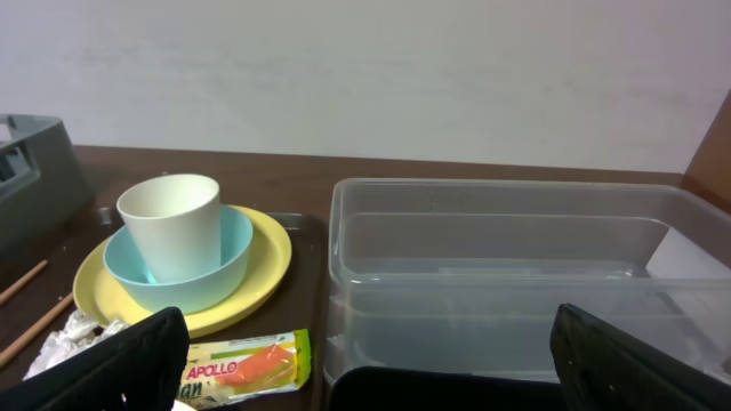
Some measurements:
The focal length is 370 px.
Which half of the photo should I crop off to keep the white cup, right or left?

Right.

From the viewpoint of someone looking back toward the camera, is the yellow plate at pixel 103,298 on their left or right?

Right.

If the photo were rotated 90 degrees clockwise, which would be further right: the snack wrapper or the white cup?

The white cup.

Would pulling the white cup to the left bring it closer to the centre of the photo?

No.

Starting from the middle of the photo, should the arm slide left or right to avoid the yellow plate at pixel 103,298?

Right.

